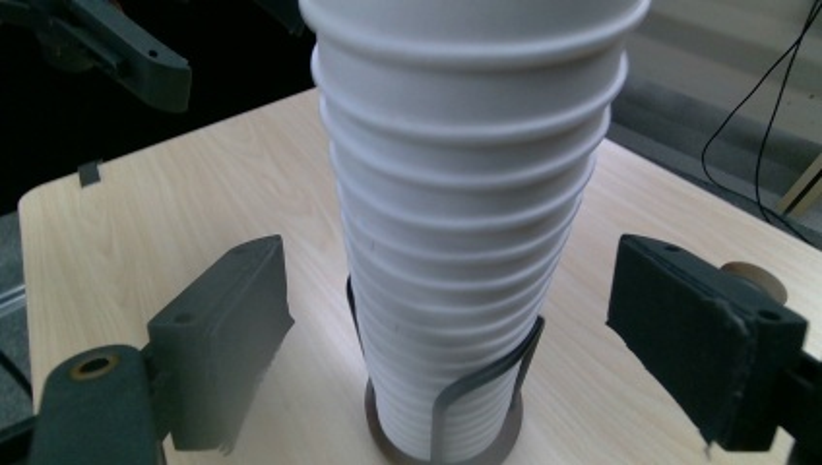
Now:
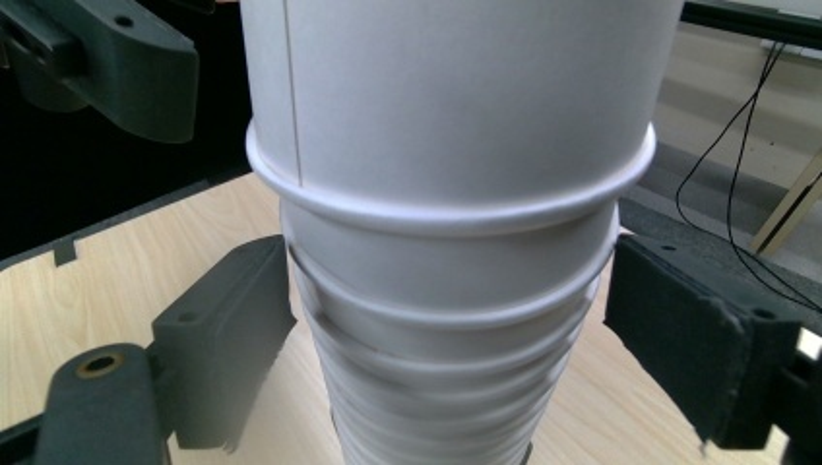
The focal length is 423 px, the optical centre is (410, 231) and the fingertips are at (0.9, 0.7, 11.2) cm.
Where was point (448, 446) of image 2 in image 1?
[469, 241]
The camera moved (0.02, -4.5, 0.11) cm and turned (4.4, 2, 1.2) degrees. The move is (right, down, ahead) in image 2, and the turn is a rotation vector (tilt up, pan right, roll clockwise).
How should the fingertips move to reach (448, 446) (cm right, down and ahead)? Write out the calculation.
Match in image 1: (469, 241)
Lens distortion: small
With the camera's turn undone = (469, 241) rotated by (-4.4, -2, -1.2) degrees = (455, 272)
Parallax in y = 272 - 446 = -174 px
Pixels from centre = 272 - 231 = 41 px
Depth = (focal length * move down - pixels from centre * move ahead) / parallax = (423 * (-4.5) - 41 * 0.11) / (-174) = (-1903.5 - 4.51) / (-174) = -1908.01 / (-174) = 11.0 cm
Right of the camera = (x - centre x) * depth / focal length = (448 - 410) * 11.0 / 423 = 1.0 cm
Down from the camera = (y - centre y) * depth / focal length = (446 - 231) * 11.0 / 423 = 5.6 cm
Offset = (right, down, depth) - fingertips = (1.0, 5.6, 11.0) - (0.9, 0.7, 11.2) = (0.1, 4.9, -0.2) cm
Between the fingers? no
